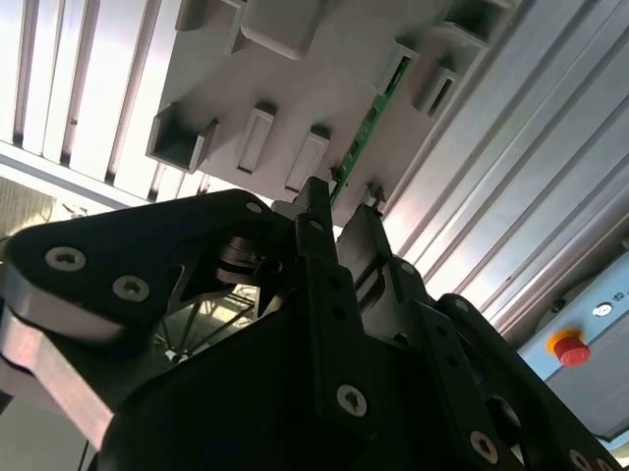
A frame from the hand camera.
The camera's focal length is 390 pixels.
Operator: Assess if pixel 446,248 is at a larger distance from the camera than pixel 322,82. Reply YES or NO.
Robot: YES
Operator: Identify the one closer to the camera: pixel 291,442 or pixel 513,362.
Robot: Pixel 291,442 is in front.
Operator: Kindly provide the distance between pixel 322,82 and pixel 229,186.
Robot: I get 124 millimetres.
Operator: how far between pixel 446,248 and pixel 291,442
Robot: The distance is about 349 millimetres.
Operator: Find the distance between pixel 256,169 and the camera.
Robot: It's 333 millimetres away.
